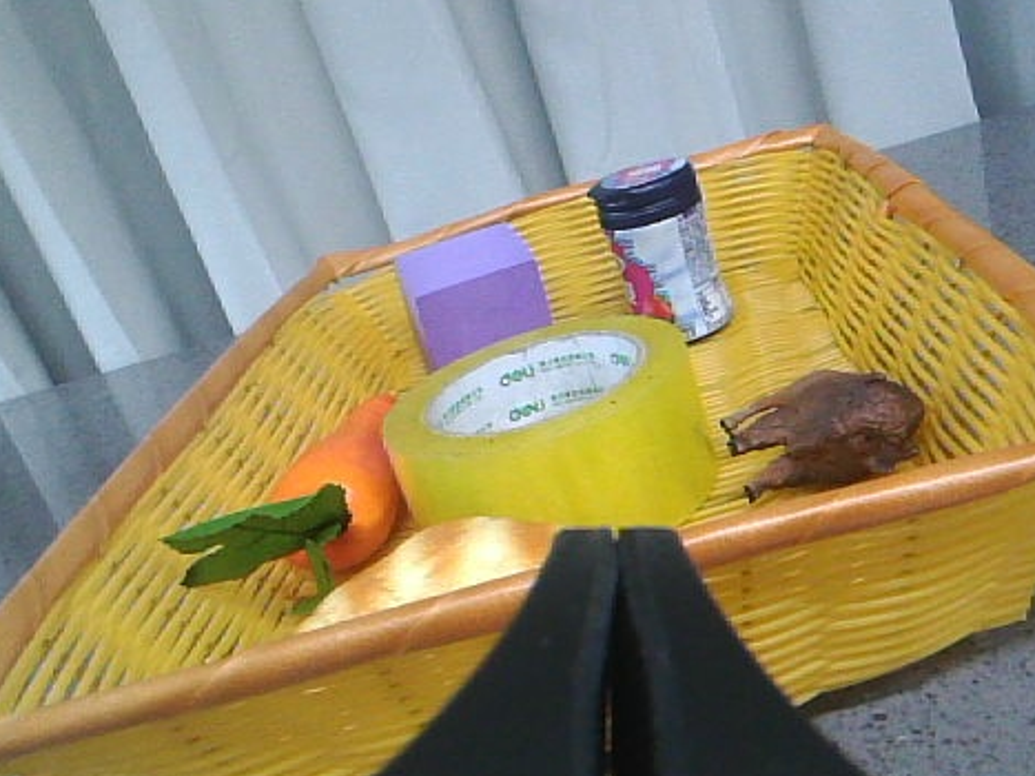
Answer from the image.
Comparing the purple block and the carrot, the more distant object is the purple block.
Of the small jar and the tape, the more distant from the viewpoint is the small jar.
The Euclidean distance from the yellow basket at (951,477) to the small jar at (661,242) measures 275 mm.
Measured end to end, the small jar is approximately 81 mm.
